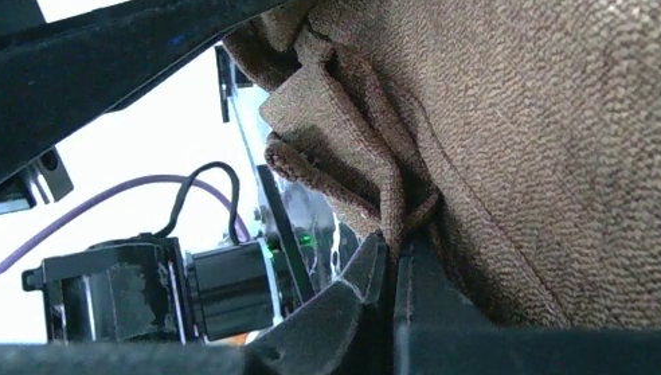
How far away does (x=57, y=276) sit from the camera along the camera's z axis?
1.203ft

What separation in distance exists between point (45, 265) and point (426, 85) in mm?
314

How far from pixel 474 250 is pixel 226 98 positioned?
566mm

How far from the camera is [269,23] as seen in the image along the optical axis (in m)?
0.163

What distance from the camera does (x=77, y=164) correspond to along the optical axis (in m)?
0.653

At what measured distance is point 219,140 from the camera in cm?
68.3

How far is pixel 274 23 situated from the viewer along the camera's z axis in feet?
0.532

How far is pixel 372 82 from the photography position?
14.3 cm

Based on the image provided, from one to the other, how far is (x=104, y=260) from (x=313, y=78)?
270 mm

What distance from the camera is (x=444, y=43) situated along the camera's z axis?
0.356ft

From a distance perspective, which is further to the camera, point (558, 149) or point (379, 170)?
point (379, 170)

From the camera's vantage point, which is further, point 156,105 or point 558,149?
point 156,105

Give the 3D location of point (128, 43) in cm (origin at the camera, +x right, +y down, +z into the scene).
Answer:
(-3.2, -2.3, 10.0)

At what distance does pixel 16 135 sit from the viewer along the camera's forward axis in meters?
0.094

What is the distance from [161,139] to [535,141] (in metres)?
0.616

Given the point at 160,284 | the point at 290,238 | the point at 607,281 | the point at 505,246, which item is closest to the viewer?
the point at 607,281

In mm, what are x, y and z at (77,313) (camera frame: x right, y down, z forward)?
(-143, 73, 363)

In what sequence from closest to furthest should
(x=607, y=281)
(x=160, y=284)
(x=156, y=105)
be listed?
(x=607, y=281) → (x=160, y=284) → (x=156, y=105)

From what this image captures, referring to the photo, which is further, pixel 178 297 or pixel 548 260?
pixel 178 297

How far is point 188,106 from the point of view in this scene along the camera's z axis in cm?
65.0

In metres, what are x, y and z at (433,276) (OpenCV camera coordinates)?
(0.019, 0.017, 0.108)

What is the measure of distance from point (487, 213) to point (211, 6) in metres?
0.061

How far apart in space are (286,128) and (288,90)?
1.1 centimetres
